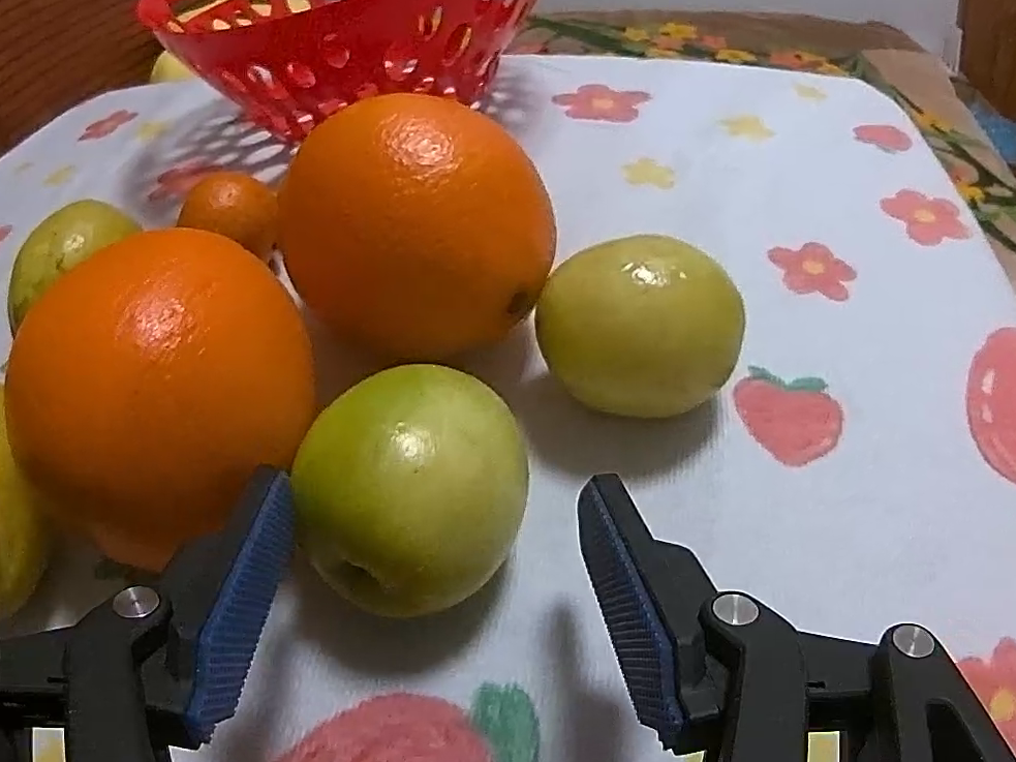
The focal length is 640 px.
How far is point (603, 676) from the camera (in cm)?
11.8
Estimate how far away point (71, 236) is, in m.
0.198
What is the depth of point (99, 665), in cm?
6.2
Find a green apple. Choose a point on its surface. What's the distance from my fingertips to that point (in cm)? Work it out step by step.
Where the fingertips would meet: pixel (442, 490), depth ~ 12.9 cm
Green apple: pixel (408, 503), depth ~ 11.0 cm
Forward = object depth - fingertip depth = 11.0 - 12.9 = -1.9 cm
Right of the fingertips ~ -0.6 cm
Down from the fingertips ~ -0.3 cm
Distance = sqrt(forward**2 + right**2 + down**2) = sqrt((-1.9)**2 + (-0.6)**2 + (-0.3)**2) = 2.0 cm
